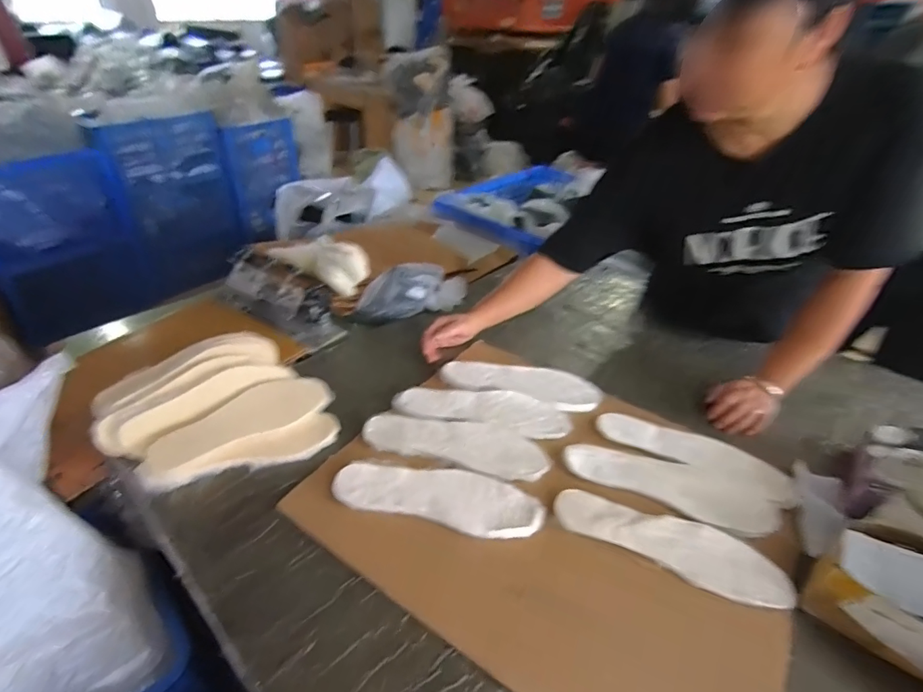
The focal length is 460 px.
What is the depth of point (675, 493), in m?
0.665
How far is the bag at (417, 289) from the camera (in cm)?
103.5
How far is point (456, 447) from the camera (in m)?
0.712
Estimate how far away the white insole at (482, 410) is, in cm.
78.2
